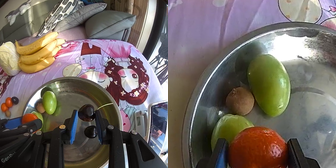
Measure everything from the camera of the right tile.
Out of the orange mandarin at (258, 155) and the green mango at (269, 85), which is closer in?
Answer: the orange mandarin
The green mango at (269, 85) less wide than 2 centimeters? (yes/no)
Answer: no
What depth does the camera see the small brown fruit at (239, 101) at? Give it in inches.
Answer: approximately 6.3 inches
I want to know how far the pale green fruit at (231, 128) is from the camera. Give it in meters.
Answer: approximately 0.142 meters
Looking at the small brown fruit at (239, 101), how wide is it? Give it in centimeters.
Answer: approximately 2.5 centimeters
